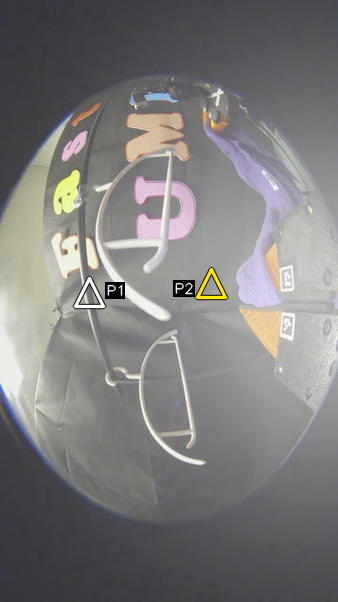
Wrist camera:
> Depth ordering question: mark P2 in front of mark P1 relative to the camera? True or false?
False
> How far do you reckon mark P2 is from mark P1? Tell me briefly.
60.3 cm or so.
